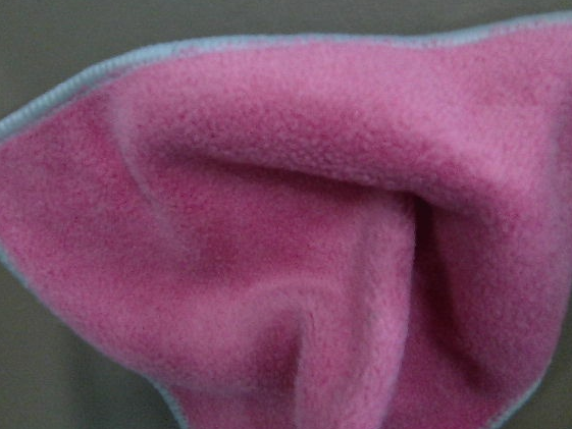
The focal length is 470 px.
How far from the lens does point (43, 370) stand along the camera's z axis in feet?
0.595

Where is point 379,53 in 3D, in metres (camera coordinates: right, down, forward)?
(0.025, -0.044, 0.128)

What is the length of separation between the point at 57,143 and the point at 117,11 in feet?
0.144

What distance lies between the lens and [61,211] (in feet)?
0.489

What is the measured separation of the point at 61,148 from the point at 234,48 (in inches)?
2.46

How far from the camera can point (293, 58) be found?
125 millimetres

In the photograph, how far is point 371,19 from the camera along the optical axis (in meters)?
0.131

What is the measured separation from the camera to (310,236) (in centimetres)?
13.0

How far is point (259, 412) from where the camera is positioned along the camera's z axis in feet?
0.500

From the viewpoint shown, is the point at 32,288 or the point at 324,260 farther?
the point at 32,288

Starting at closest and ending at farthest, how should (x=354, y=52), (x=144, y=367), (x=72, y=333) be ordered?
(x=354, y=52), (x=144, y=367), (x=72, y=333)

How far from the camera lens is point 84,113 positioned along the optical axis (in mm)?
139

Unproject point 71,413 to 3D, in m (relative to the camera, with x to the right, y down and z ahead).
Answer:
(-0.086, 0.080, 0.190)

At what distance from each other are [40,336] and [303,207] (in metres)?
0.118

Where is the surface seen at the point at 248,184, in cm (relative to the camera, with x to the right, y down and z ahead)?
(-1.0, -0.8, 12.7)

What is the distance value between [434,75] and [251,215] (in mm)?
62

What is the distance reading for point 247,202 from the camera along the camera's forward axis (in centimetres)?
12.8

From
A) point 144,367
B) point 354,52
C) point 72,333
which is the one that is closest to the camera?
point 354,52

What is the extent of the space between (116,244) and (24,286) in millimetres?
40

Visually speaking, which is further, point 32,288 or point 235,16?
point 32,288

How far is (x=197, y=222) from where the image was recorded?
0.133 metres

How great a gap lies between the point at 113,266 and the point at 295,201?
0.216ft

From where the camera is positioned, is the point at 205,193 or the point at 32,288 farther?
the point at 32,288
